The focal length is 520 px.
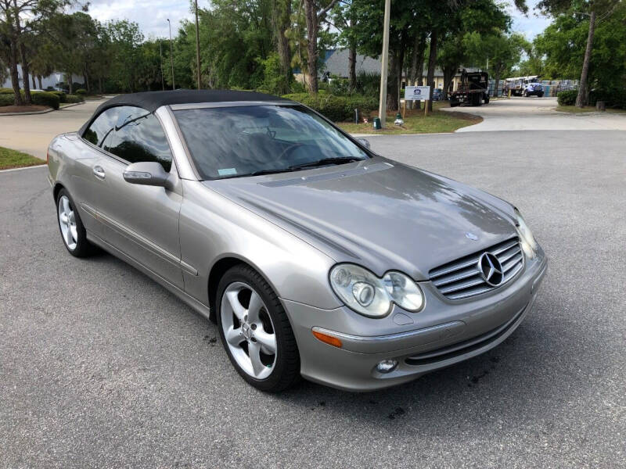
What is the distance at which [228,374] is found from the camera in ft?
9.87

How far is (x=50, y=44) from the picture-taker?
3256 centimetres

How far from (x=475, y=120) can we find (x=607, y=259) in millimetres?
22002

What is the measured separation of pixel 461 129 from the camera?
68.1 feet

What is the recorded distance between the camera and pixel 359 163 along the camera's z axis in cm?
393

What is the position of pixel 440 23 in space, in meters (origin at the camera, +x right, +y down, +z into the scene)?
(6.10, -10.16, 24.83)

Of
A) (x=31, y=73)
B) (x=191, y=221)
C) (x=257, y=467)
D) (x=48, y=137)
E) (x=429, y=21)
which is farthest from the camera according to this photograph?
(x=31, y=73)

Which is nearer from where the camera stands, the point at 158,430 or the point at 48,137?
the point at 158,430

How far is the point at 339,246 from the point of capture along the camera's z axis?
2512 mm

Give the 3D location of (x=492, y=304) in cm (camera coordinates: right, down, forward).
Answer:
(89, 35, 257)

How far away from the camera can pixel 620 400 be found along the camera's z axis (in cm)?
269

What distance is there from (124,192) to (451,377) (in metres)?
2.56

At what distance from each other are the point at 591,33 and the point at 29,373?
38192mm

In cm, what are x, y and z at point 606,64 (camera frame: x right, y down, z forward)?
(2034, -1178, 3581)

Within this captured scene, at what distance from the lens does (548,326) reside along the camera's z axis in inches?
139

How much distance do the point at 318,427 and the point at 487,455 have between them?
0.78 metres

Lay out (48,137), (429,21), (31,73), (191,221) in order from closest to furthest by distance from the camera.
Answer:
1. (191,221)
2. (48,137)
3. (429,21)
4. (31,73)

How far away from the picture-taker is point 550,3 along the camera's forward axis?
31.8 m

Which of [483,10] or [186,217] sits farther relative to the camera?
[483,10]

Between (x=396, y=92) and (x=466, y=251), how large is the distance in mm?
27605

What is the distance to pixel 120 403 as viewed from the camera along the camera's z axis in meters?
2.73

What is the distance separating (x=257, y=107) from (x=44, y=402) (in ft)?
8.22

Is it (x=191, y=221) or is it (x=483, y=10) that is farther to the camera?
(x=483, y=10)
